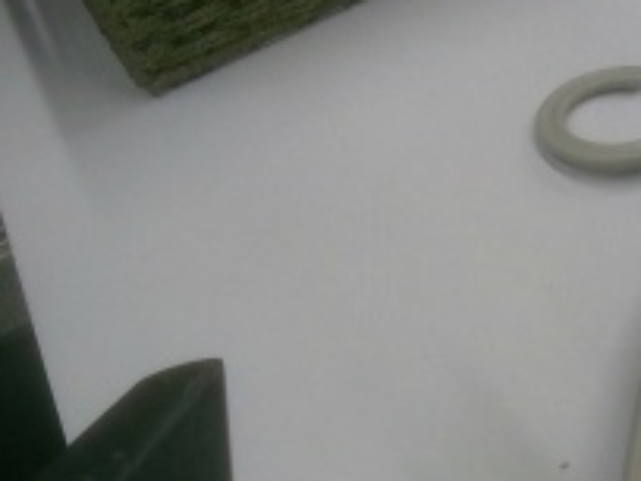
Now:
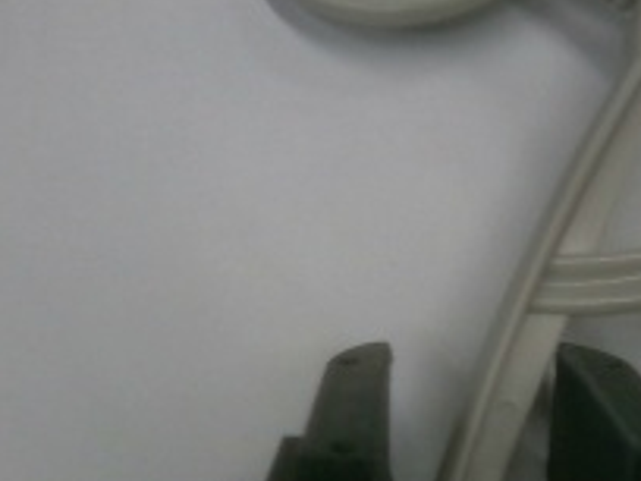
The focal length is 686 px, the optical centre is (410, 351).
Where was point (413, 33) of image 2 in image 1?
[619, 173]
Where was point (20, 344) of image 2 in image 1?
[420, 297]
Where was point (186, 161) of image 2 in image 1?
[504, 224]
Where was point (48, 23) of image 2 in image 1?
[430, 168]
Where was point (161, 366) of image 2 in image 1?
[495, 307]
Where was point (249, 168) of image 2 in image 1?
[537, 227]
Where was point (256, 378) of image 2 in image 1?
[545, 313]
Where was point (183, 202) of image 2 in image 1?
[503, 240]
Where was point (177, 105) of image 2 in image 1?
[498, 201]
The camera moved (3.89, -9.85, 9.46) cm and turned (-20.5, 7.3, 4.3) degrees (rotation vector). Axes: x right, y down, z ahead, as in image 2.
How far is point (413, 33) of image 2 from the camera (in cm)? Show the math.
Same point in image 1: (619, 173)
Lens distortion: small
Without the rotation = (619, 173) rotated by (20.5, -7.3, -4.3) degrees = (529, -134)
Parallax in y = -134 - 33 = -167 px
Pixels from centre = -134 - 351 = -485 px
Depth = (focal length * move down - pixels from centre * move ahead) / parallax = (686 * (-9.85) - (-485) * 9.46) / (-167) = (-6757.1 - (-4588.1)) / (-167) = -2169 / (-167) = 13.0 cm
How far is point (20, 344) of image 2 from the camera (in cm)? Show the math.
Same point in image 1: (420, 297)
Lens distortion: small
Without the rotation = (420, 297) rotated by (20.5, -7.3, -4.3) degrees = (313, 32)
Parallax in y = 32 - 344 = -312 px
Pixels from centre = 32 - 351 = -319 px
Depth = (focal length * move down - pixels from centre * move ahead) / parallax = (686 * (-9.85) - (-319) * 9.46) / (-312) = (-6757.1 - (-3017.74)) / (-312) = -3739.36 / (-312) = 12.0 cm
